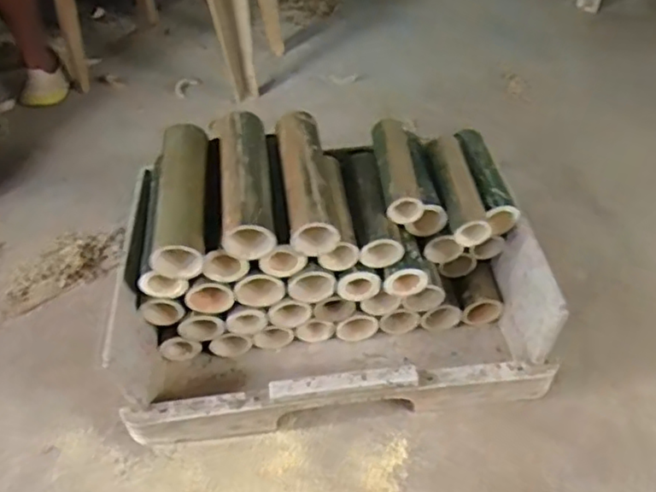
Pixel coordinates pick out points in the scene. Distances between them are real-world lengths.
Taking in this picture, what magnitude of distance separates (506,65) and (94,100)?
0.992m

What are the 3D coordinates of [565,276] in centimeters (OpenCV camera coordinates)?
(39.5, 5.0, 105.9)

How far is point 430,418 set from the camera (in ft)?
3.000

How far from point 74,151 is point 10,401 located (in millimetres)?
649

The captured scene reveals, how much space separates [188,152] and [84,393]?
38.4 centimetres

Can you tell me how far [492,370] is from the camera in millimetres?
904

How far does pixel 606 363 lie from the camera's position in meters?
0.973

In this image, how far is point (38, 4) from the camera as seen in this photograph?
1.406 metres

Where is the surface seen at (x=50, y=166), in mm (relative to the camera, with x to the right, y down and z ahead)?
(-610, -176, 1406)

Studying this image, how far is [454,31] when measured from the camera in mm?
1687

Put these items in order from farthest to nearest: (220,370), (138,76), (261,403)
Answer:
(138,76) → (220,370) → (261,403)

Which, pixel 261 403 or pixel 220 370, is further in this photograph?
pixel 220 370

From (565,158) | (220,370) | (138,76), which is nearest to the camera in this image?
(220,370)

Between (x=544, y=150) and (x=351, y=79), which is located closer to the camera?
(x=544, y=150)

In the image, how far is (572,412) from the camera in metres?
0.918

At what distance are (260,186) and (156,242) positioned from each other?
151 mm

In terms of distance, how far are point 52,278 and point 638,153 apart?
120.8 centimetres

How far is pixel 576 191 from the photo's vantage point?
1275 millimetres

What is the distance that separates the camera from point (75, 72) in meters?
1.480

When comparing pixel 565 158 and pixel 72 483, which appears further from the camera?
pixel 565 158

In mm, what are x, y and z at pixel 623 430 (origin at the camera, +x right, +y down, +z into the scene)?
(421, 262, 909)

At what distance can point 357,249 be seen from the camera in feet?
2.849

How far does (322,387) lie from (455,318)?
25.7 cm
